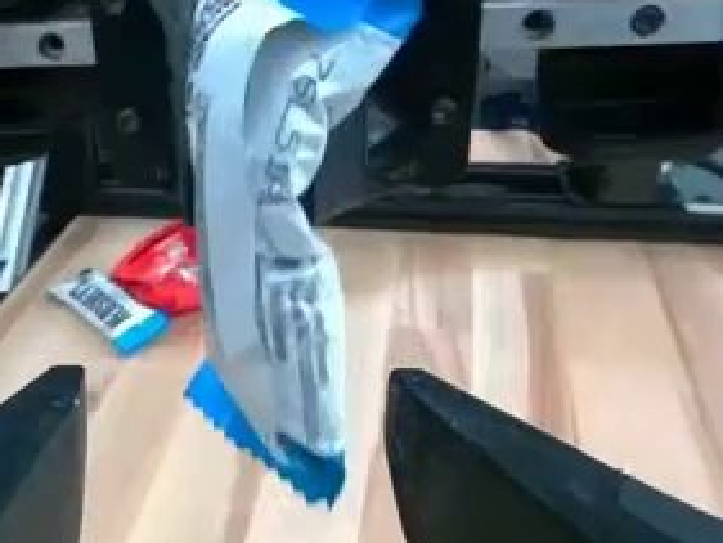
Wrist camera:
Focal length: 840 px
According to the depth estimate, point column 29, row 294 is 0.488 m from the camera.
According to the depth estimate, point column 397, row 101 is 0.164 m from the camera.
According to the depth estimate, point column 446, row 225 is 0.563 m from the camera.
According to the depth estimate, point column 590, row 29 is 0.173 m from the camera.
